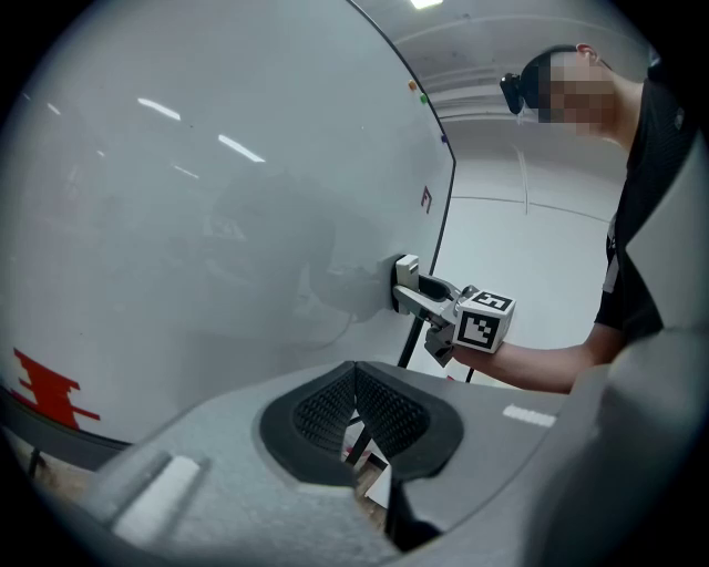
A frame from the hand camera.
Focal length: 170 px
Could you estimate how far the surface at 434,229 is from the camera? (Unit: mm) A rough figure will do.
430 mm
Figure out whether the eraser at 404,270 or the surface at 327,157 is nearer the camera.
The surface at 327,157
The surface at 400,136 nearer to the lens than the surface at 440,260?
Yes
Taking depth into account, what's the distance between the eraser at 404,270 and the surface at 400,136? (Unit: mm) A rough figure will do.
275 mm
